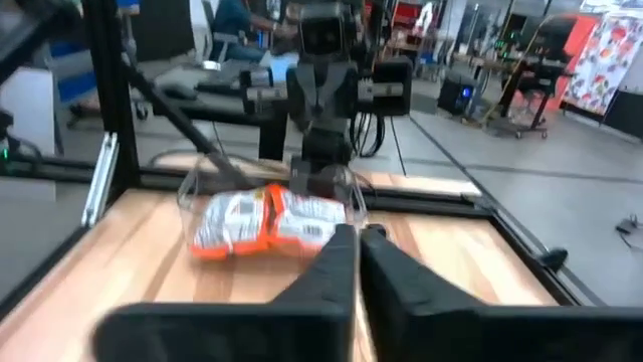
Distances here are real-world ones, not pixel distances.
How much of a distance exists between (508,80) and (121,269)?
5748 millimetres

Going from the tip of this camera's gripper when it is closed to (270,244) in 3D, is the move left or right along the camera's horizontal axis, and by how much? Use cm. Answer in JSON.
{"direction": "left", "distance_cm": 9.2}

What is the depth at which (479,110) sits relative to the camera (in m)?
5.34

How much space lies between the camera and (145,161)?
28.09 inches

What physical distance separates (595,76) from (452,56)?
96.27 inches

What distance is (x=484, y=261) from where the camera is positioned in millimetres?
579

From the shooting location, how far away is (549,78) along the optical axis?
4.81 metres

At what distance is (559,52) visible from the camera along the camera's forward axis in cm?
459.1

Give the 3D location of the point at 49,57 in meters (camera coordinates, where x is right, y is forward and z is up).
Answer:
(-2.120, 2.438, 0.966)

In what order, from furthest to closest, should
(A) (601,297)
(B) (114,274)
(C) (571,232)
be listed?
1. (C) (571,232)
2. (A) (601,297)
3. (B) (114,274)

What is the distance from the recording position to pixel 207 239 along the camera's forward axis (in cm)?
47.8

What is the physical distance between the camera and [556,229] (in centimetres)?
267.6

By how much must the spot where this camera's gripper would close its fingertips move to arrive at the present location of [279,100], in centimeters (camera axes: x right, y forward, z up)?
(-6.8, 27.7, 11.9)

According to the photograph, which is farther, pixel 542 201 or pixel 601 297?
pixel 542 201

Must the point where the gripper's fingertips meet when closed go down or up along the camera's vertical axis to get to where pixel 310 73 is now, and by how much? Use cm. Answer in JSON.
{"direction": "up", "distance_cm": 13.6}

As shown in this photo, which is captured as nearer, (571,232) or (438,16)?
(571,232)

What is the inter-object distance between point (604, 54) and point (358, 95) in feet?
22.86

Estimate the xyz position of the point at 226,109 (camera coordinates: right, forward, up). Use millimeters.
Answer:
(-321, 1025, 239)

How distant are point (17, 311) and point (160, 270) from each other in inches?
6.07

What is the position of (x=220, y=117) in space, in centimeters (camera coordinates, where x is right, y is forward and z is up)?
(-33.9, 102.1, 21.3)

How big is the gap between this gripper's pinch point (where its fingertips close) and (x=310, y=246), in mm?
382

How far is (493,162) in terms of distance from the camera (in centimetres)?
387.7

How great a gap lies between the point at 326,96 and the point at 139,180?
515mm

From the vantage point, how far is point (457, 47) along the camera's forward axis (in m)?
5.33

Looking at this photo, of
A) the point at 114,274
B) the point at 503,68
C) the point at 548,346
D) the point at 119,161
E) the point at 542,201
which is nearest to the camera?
the point at 548,346

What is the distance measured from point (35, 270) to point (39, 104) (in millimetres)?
2276

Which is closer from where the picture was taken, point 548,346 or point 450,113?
point 548,346
